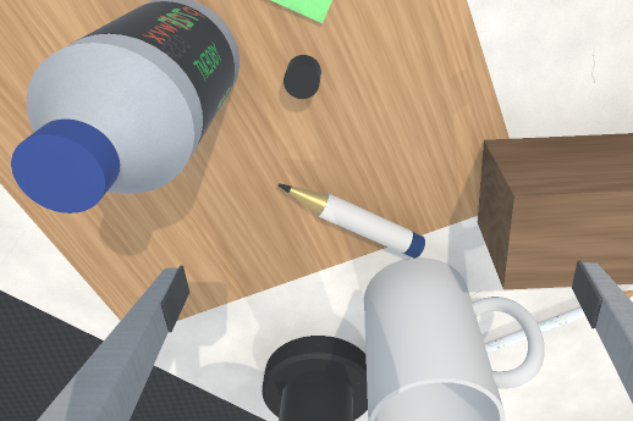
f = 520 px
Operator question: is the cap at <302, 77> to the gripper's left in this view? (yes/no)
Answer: Yes
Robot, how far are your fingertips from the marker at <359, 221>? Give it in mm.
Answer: ~204 millimeters
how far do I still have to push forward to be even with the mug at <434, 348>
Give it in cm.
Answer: ~10.9 centimeters
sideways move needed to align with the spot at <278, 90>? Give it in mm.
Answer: Left 58 millimeters
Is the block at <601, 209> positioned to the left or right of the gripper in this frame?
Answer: Right
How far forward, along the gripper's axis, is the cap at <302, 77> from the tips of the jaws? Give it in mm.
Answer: ~172 millimeters
